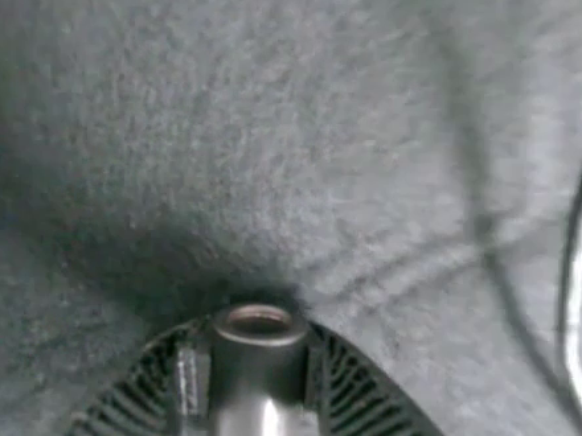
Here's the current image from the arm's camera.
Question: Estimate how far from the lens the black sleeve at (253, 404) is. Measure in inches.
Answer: It's 4.6 inches away.

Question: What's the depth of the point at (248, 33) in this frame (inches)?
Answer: Looks like 5.0 inches.

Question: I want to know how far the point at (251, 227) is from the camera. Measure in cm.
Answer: Close to 13.6 centimeters.

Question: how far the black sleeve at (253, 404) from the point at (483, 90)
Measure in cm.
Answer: Close to 7.7 centimeters.

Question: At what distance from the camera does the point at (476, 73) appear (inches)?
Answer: Close to 4.8 inches.

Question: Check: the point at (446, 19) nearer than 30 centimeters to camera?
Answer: yes

